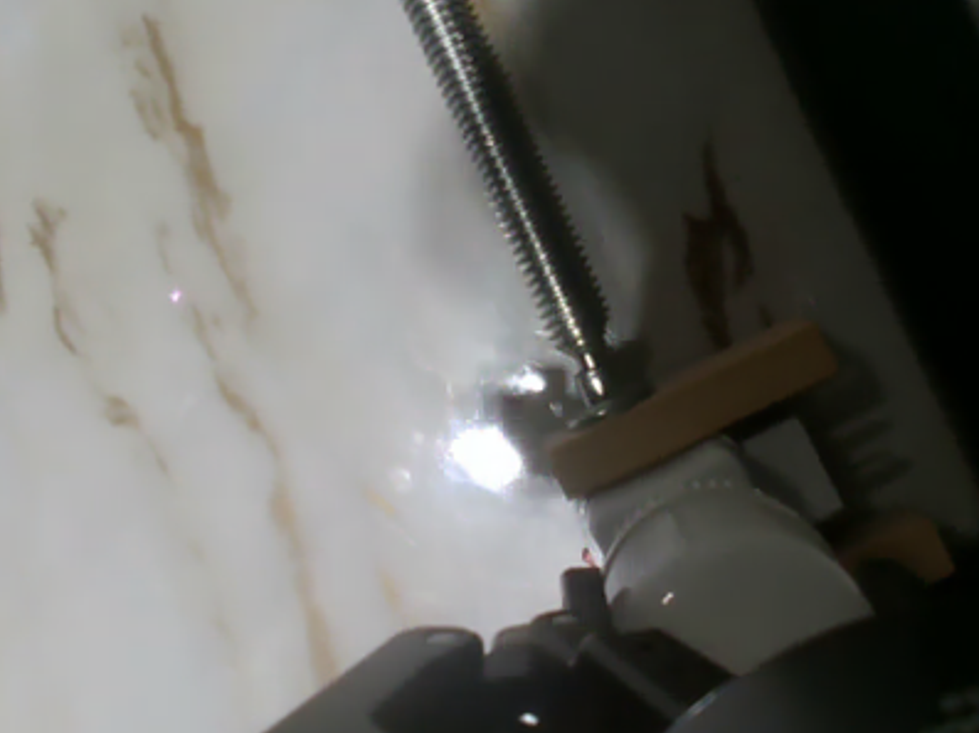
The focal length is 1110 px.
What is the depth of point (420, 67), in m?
0.305
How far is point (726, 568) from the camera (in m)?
0.192
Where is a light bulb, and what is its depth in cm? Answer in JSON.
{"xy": [721, 566], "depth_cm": 19.3}
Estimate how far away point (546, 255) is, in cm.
28.1
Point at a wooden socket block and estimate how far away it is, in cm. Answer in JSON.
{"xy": [691, 408], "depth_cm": 25.5}
